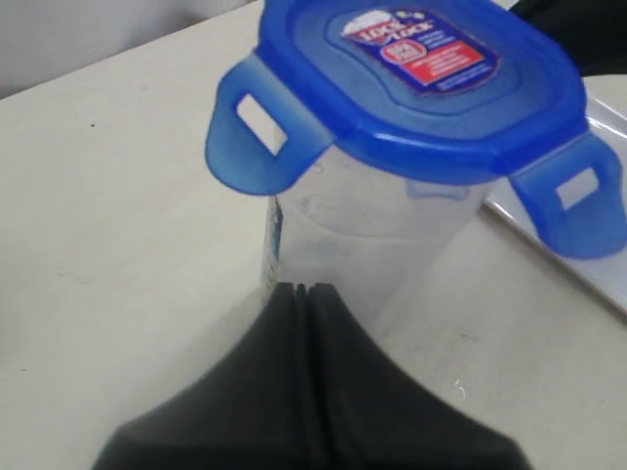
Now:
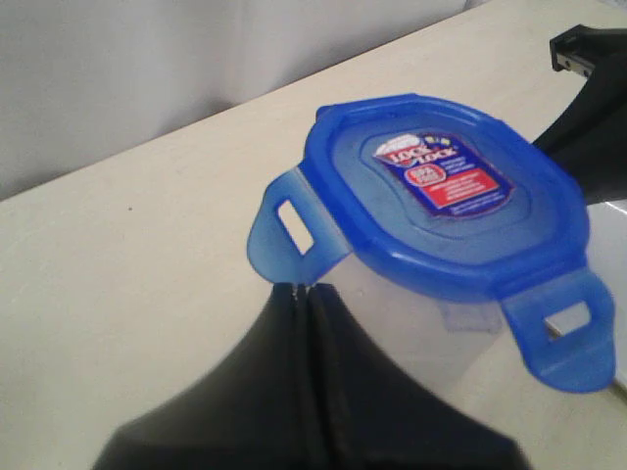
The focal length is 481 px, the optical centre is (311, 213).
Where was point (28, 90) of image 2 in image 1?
out of view
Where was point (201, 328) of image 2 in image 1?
[171, 245]
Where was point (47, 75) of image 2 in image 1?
out of view
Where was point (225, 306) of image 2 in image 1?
[196, 224]
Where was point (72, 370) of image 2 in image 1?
[36, 285]
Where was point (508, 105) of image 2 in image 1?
hidden
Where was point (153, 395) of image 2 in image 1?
[122, 308]
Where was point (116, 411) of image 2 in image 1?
[83, 324]
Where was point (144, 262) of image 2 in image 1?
[110, 180]
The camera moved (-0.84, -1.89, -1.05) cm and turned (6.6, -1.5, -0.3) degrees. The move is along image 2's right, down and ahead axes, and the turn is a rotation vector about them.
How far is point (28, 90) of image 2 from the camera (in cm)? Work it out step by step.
Match in image 1: out of view, so can't triangulate
Estimated depth ≈ 32.0 cm
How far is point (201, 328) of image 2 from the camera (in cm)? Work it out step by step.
Match in image 1: (171, 245)
Lens distortion: small
Corrected for the turn = (171, 245) rotated by (-6.6, 1.5, 0.3) degrees = (182, 300)
Shift in y = 300 − 328 = -28 px
Pixels from centre = 300 − 213 = 87 px
Depth = (focal length × move down − pixels from centre × move ahead) ÷ shift = (481 × (-1.89) − 87 × (-1.05)) ÷ (-28) = (-909.09 − (-91.35)) ÷ (-28) = -817.74 ÷ (-28) = 29.2 cm
